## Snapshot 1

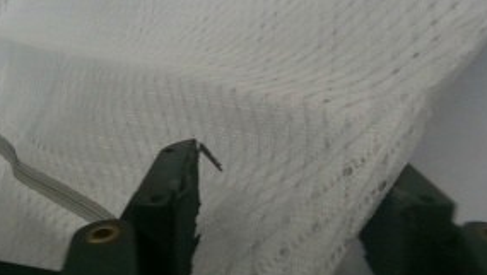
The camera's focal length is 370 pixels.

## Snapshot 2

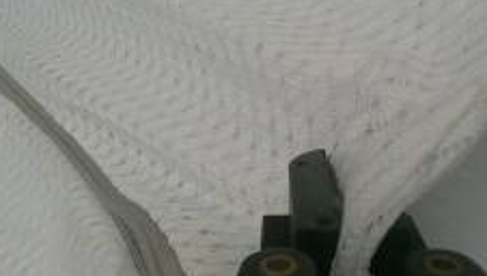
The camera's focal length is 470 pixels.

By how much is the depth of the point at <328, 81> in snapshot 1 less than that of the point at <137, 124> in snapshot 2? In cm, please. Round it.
4 centimeters.
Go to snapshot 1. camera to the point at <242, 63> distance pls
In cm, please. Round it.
About 15 centimeters.
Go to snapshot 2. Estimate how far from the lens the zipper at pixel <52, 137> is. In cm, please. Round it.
About 18 centimeters.
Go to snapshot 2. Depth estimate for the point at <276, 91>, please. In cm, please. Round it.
About 13 centimeters.
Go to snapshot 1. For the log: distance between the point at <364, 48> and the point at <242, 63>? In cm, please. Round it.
About 5 centimeters.
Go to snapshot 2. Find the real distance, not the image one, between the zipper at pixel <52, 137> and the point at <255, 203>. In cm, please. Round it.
About 10 centimeters.
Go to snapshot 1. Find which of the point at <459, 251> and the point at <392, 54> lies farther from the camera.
The point at <392, 54>.
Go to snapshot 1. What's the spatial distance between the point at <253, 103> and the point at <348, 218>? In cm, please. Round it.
About 6 centimeters.
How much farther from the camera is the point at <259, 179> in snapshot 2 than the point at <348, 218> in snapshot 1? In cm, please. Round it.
3 centimeters.
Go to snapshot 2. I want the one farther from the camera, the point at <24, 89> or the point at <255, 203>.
The point at <24, 89>.
